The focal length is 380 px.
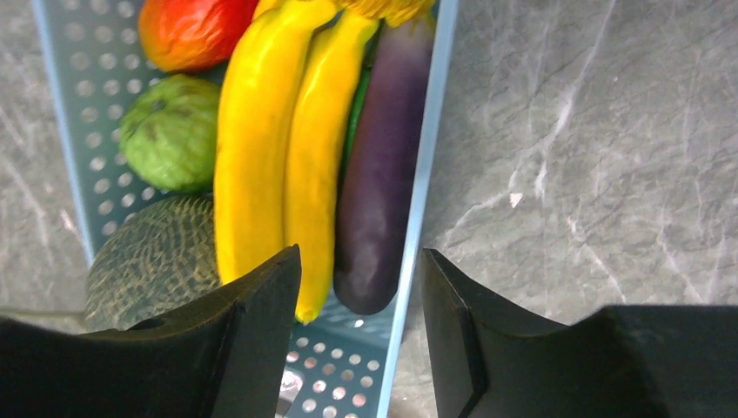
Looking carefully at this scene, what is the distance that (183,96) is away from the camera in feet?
0.708

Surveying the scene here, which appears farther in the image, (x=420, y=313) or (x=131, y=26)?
(x=420, y=313)

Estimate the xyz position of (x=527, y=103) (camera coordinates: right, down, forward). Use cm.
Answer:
(8.6, -5.9, 21.3)

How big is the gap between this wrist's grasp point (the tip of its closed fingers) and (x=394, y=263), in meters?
0.081

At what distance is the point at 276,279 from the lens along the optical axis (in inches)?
4.38

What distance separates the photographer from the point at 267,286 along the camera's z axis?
0.102 metres

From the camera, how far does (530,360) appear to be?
0.047m

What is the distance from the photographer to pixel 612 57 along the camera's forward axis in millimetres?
194

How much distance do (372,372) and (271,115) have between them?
195 mm

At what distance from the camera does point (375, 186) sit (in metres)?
0.212

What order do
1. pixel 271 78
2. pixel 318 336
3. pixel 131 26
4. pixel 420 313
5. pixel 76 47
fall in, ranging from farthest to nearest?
pixel 318 336
pixel 420 313
pixel 131 26
pixel 76 47
pixel 271 78

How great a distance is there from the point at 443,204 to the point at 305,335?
15.6 cm

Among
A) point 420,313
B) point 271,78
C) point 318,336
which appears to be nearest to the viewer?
point 271,78

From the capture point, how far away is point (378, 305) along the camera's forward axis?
24.2 cm

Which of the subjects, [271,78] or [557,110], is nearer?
[271,78]

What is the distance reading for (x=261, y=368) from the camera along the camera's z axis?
9.8cm

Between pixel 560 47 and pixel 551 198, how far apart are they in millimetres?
85

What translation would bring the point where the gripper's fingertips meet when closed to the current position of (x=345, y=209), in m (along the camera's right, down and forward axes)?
(-0.012, -0.018, 0.070)

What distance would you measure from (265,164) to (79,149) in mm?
121

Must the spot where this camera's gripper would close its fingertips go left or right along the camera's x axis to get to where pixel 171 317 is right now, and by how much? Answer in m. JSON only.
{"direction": "left", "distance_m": 0.038}

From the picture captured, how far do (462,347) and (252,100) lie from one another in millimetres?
157

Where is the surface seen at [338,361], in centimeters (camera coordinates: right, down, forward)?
(-2.8, 11.6, 28.2)

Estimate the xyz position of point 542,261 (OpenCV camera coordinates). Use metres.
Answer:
(0.107, 0.035, 0.241)

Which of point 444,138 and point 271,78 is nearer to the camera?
point 271,78

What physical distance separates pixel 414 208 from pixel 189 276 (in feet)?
0.405

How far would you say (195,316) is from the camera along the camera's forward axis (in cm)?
7.9

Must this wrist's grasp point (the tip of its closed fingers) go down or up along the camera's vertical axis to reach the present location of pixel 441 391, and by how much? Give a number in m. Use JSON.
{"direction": "down", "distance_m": 0.033}
